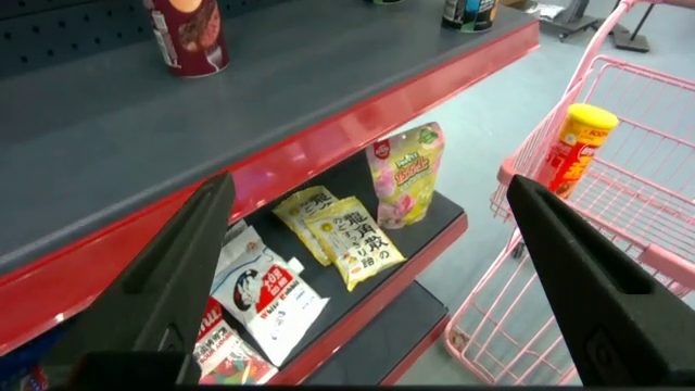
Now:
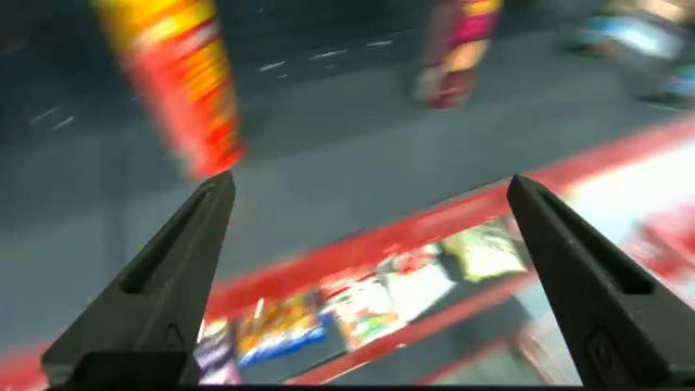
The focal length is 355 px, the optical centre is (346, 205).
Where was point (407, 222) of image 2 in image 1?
[91, 231]
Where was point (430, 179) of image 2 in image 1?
[148, 162]
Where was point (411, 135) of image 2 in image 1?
[140, 114]
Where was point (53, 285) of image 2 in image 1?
out of view
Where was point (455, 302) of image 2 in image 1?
[335, 321]
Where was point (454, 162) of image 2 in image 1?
[193, 132]
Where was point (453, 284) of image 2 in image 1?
[326, 300]
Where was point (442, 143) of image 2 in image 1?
[183, 115]
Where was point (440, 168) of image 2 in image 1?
[169, 145]
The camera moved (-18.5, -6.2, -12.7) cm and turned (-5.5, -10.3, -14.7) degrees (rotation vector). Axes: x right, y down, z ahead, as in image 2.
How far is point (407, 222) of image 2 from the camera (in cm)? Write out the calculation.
Same point in image 1: (91, 231)
Lens distortion: small
With the camera's turn undone = (91, 231) rotated by (5.5, 10.3, 14.7) degrees = (182, 145)
Disparity in x = 182 - 407 = -225 px
Pixels from centre = 182 - 346 = -164 px
Depth = (focal length × move right - pixels from centre × move ahead) / disparity = (355 × (-18.5) - (-164) × (-12.7)) / (-225) = (-6567.5 - 2082.8) / (-225) = -8650.3 / (-225) = 38.4 cm
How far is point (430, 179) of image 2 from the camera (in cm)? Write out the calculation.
Same point in image 1: (148, 162)
Lens distortion: small
With the camera's turn undone = (148, 162) rotated by (5.5, 10.3, 14.7) degrees = (241, 93)
Disparity in x = 241 - 430 = -189 px
Pixels from centre = 241 - 346 = -105 px
Depth = (focal length × move right - pixels from centre × move ahead) / disparity = (355 × (-18.5) - (-105) × (-12.7)) / (-189) = (-6567.5 - 1333.5) / (-189) = -7901 / (-189) = 41.8 cm
